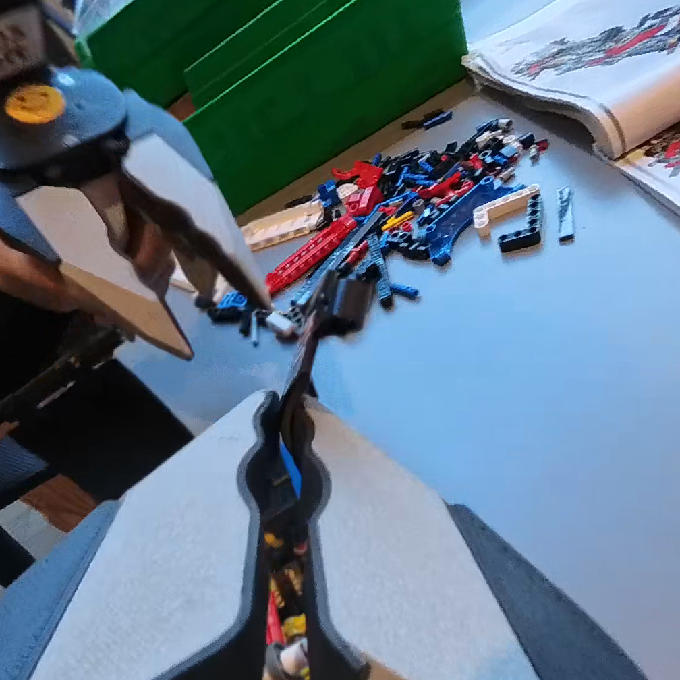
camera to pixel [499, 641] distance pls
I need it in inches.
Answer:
~2.7 in
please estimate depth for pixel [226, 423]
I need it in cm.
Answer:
~11.8 cm
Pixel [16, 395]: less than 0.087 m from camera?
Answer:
No
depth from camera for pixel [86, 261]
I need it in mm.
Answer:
~220 mm
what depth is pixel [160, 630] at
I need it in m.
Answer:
~0.064 m
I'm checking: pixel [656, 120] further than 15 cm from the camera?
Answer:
Yes
